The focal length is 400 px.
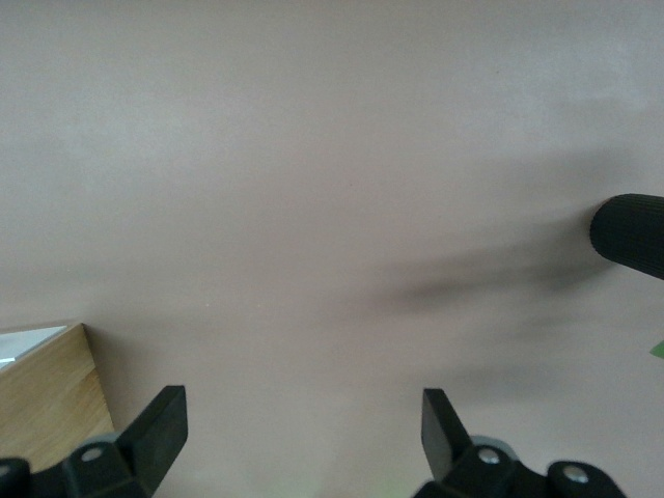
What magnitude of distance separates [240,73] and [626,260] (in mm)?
540

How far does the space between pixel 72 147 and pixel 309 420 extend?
0.52 m

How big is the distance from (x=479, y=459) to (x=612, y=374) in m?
0.64

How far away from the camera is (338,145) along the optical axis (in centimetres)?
53.3

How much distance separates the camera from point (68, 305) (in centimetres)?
59.0

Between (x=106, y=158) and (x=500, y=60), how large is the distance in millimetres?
534

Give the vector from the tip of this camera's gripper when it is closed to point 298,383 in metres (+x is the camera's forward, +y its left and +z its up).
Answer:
(0.452, 0.045, -0.144)

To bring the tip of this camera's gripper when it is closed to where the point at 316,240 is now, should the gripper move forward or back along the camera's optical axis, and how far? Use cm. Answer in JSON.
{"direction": "forward", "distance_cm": 39.9}

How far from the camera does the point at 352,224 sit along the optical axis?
21.94 inches

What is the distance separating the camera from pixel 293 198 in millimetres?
550

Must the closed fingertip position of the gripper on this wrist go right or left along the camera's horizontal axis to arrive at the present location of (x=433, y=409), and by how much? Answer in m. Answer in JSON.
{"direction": "right", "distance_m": 0.045}

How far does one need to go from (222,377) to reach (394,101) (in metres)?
0.47

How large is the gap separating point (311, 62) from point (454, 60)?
18.2 cm

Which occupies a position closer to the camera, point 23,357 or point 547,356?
point 23,357

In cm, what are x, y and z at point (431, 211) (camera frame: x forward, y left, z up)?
(55.2, -13.2, 5.4)

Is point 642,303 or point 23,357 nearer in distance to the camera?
point 23,357

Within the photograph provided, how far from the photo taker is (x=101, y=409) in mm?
616

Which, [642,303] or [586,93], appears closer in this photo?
[586,93]

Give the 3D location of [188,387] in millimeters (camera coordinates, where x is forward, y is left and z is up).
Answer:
(620, 227, -212)

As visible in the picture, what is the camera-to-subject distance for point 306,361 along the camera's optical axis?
0.61m

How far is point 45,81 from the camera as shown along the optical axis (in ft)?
1.70

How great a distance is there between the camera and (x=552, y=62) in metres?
0.51

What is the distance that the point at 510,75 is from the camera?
20.08 inches

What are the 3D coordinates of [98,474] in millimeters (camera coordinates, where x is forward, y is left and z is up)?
(98, 59, -55)

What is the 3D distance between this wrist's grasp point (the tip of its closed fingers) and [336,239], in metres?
0.41
